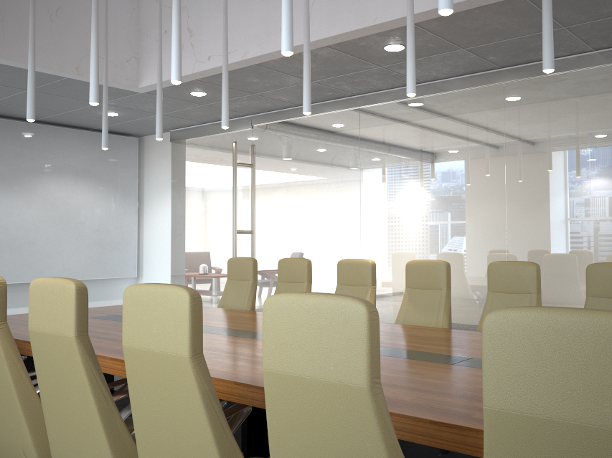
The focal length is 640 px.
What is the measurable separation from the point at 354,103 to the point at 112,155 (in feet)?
15.7

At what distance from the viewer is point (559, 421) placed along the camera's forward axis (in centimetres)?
148

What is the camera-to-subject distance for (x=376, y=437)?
1.87 metres

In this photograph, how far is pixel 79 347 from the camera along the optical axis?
291 cm

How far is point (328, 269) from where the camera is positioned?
8.66 m

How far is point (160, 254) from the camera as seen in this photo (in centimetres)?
1116

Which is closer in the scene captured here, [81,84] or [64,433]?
[64,433]

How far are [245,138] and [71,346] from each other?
7098 mm

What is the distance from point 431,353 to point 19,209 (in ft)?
26.0

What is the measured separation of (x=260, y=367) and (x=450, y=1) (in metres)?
2.09

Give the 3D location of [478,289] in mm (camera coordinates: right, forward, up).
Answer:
(1970, 7216, -694)

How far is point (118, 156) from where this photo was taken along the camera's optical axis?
1110cm

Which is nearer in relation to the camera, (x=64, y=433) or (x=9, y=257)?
(x=64, y=433)

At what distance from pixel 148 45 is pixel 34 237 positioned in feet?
13.0

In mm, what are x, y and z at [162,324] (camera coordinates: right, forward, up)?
(-550, 2470, -366)

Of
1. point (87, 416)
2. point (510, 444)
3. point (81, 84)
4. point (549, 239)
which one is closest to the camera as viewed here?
point (510, 444)

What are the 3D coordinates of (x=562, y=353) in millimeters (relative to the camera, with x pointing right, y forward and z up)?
(598, 1478, -291)

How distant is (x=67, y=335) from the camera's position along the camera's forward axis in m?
2.93

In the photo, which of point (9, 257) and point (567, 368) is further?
point (9, 257)

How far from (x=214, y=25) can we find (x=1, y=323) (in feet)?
14.8

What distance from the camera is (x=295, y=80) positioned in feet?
24.8

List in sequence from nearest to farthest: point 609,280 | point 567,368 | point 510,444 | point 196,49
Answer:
point 567,368
point 510,444
point 609,280
point 196,49

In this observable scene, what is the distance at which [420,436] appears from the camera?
7.99 feet
